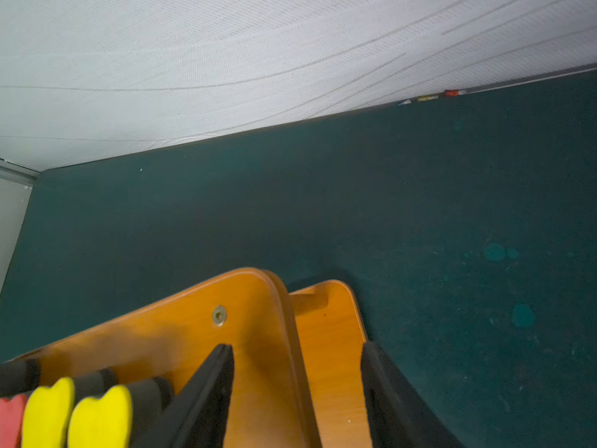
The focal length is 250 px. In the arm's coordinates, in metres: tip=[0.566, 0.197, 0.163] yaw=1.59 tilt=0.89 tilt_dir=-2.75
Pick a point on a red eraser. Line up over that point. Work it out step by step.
Red eraser: pixel (3, 422)
Where the gripper would land: (299, 365)
Offset right in the picture ~ -0.157 m
Offset up in the picture ~ -0.033 m
Picture right, in the arm's axes = (cos(yaw), sin(yaw)) = (cos(1.59), sin(1.59)) = (-0.019, 1.000)
Picture up, in the arm's axes = (-sin(yaw), cos(yaw)) = (-1.000, -0.019)
Move = offset right * picture right + offset up * picture up = -0.157 * (-0.019, 1.000) + (-0.033) * (-1.000, -0.019) = (0.036, -0.156) m
Goal = tip + move = (0.566, 0.197) + (0.036, -0.156) = (0.602, 0.041) m
Distance to move = sqrt(0.036**2 + (-0.156)**2) = 0.160 m
Already lined up (within 0.02 m)? 0.160 >= 0.02, so no
